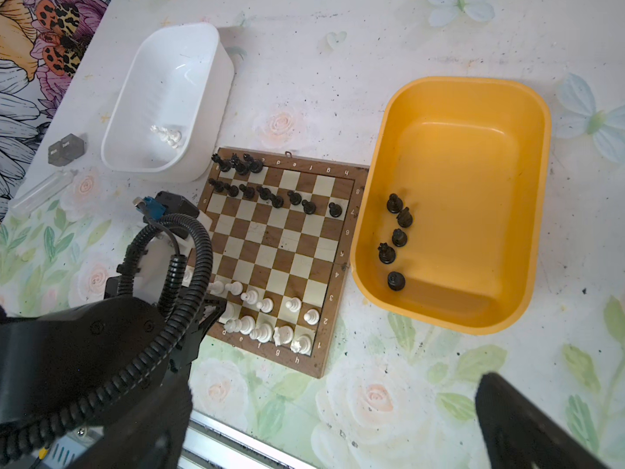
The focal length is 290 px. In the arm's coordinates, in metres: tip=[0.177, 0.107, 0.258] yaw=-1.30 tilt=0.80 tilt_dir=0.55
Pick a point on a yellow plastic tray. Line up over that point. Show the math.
Yellow plastic tray: pixel (462, 141)
Going straight down, the gripper lands at: (392, 336)
Offset right in the picture ≈ 0.100 m
Offset up in the picture ≈ 0.213 m
Picture right, in the arm's axes = (cos(yaw), sin(yaw)) = (cos(-1.30), sin(-1.30)) = (0.267, -0.964)
Picture up, in the arm's axes = (-sin(yaw), cos(yaw)) = (0.964, 0.267)
Move = offset right * picture right + offset up * picture up = 0.100 * (0.267, -0.964) + 0.213 * (0.964, 0.267) = (0.232, -0.040) m
New position = tip + move = (0.177, 0.107) + (0.232, -0.040) = (0.409, 0.067) m
Length of the move = sqrt(0.232^2 + (-0.040)^2) = 0.235 m
Lined up before moving (within 0.02 m)? 0.235 >= 0.02, so no
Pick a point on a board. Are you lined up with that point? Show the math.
Board: pixel (282, 251)
Going straight down, the gripper lands at: (392, 336)
Offset right in the picture ≈ -0.131 m
Offset up in the picture ≈ 0.095 m
Picture right, in the arm's axes = (cos(yaw), sin(yaw)) = (cos(-1.30), sin(-1.30)) = (0.267, -0.964)
Picture up, in the arm's axes = (-sin(yaw), cos(yaw)) = (0.964, 0.267)
Move = offset right * picture right + offset up * picture up = -0.131 * (0.267, -0.964) + 0.095 * (0.964, 0.267) = (0.057, 0.152) m
New position = tip + move = (0.177, 0.107) + (0.057, 0.152) = (0.234, 0.259) m
Length of the move = sqrt(0.057^2 + 0.152^2) = 0.162 m
Lined up (within 0.02 m)? 0.162 >= 0.02, so no
